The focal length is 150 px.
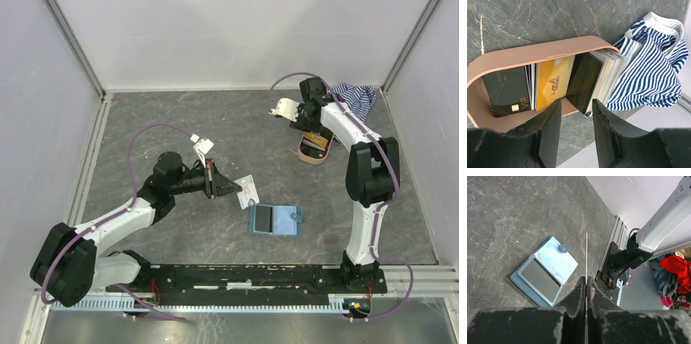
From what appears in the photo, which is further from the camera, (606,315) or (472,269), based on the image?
(472,269)

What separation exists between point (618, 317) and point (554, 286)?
308 millimetres

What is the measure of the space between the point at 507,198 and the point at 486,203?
0.156 feet

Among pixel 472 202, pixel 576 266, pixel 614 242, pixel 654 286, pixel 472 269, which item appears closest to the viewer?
pixel 472 269

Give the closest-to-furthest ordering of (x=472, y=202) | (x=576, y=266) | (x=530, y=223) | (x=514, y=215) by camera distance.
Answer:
1. (x=472, y=202)
2. (x=514, y=215)
3. (x=530, y=223)
4. (x=576, y=266)

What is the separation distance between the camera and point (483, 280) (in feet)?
0.83

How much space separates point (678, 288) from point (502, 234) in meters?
0.85

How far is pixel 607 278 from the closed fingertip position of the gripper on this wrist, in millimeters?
350

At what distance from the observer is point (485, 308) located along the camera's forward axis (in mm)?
243

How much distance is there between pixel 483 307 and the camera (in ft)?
0.79

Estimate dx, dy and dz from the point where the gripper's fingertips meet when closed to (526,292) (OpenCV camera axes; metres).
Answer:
(-0.102, 0.041, 0.132)

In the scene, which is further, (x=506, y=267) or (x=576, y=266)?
(x=576, y=266)

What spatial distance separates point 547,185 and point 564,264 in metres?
0.24

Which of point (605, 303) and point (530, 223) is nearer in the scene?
point (605, 303)

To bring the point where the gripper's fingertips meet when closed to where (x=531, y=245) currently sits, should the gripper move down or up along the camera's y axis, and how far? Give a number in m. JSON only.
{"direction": "up", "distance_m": 0.050}

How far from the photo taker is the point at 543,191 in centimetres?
41.9

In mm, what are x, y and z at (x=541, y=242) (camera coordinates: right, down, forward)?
(-86, -40, 359)

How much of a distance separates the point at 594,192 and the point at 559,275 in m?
0.44

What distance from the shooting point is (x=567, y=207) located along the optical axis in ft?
1.55

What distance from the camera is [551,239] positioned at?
363 mm

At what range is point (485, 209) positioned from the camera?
293mm

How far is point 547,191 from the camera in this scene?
43.0 cm

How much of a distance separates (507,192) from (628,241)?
14.00 inches

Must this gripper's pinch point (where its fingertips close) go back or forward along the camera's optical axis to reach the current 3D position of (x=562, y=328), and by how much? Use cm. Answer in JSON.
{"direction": "back", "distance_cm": 11.5}

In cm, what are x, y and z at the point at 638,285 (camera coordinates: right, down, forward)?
(26.4, 11.0, 65.0)

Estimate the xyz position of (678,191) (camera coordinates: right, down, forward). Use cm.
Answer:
(21.2, -14.7, 30.8)

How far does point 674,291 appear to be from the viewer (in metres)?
0.78
